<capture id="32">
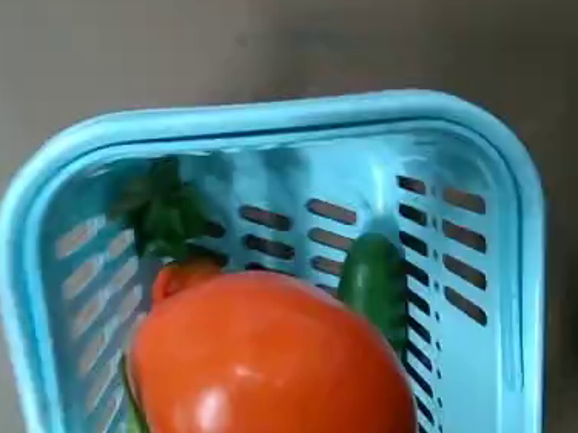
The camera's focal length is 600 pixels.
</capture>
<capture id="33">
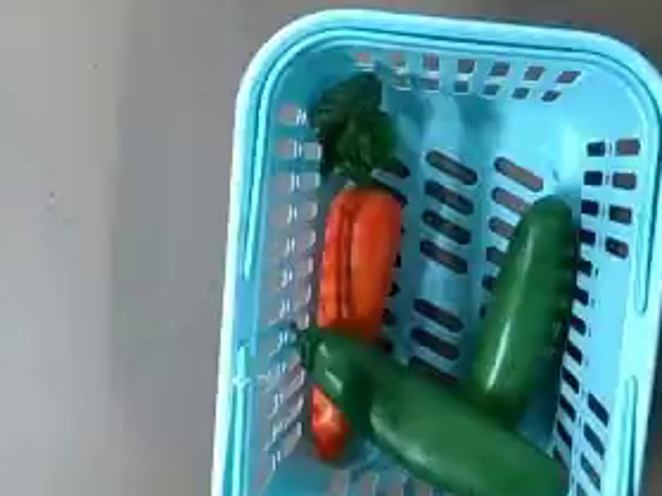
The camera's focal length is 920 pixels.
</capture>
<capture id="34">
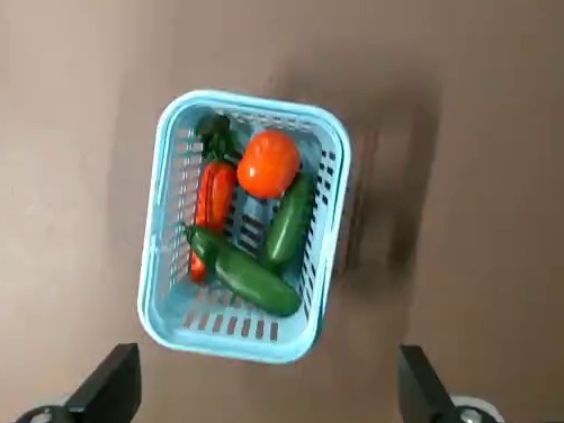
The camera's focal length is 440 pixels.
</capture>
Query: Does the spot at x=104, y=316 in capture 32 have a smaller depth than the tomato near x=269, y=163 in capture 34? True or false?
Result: true
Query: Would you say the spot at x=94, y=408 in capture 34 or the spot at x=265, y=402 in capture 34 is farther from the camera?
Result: the spot at x=265, y=402 in capture 34
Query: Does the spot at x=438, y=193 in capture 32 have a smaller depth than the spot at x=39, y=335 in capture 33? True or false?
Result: true
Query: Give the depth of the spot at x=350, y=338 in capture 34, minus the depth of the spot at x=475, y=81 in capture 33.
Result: 14.4 centimetres
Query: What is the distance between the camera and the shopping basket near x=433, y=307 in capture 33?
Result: 56.4 centimetres
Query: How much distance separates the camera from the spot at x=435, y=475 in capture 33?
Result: 49.6 centimetres
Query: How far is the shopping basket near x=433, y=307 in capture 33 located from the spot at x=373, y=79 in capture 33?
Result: 14.6 centimetres
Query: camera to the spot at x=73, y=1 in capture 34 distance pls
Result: 56.3 centimetres
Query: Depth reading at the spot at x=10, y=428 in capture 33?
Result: 60.4 centimetres
